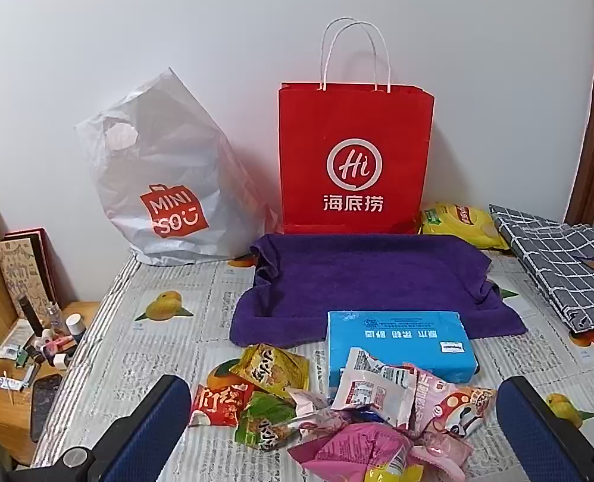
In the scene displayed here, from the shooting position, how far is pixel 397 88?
1.886ft

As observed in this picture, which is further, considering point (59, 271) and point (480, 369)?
point (59, 271)

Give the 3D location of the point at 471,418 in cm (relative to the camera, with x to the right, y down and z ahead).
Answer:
(16.3, 16.9, 29.0)

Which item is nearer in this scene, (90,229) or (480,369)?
(480,369)

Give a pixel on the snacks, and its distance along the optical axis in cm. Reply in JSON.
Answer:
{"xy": [350, 415], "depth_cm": 29.2}

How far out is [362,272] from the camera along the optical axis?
56.2cm

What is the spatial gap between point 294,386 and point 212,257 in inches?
11.87

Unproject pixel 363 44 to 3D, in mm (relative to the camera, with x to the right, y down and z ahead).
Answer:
(105, -349, 569)

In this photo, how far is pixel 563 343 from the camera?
0.395 metres

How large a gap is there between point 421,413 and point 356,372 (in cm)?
7.5

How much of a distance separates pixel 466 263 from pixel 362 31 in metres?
0.435

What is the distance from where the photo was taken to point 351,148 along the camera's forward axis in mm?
535

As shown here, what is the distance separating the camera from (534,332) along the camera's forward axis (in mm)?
424

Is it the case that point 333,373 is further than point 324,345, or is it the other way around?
point 324,345

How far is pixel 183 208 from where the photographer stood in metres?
0.545

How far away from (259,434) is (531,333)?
1.272ft

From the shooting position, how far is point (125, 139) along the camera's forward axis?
1.427ft

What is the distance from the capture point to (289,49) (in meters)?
0.573
